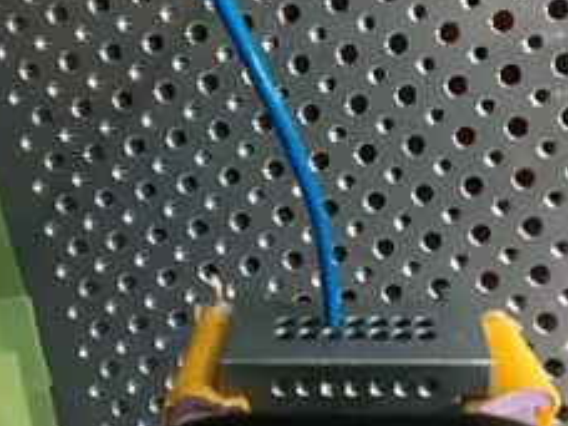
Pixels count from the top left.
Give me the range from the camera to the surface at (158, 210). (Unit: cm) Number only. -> 33.6
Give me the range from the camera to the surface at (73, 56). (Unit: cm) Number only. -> 33.4
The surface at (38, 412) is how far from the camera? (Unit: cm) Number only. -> 37.9
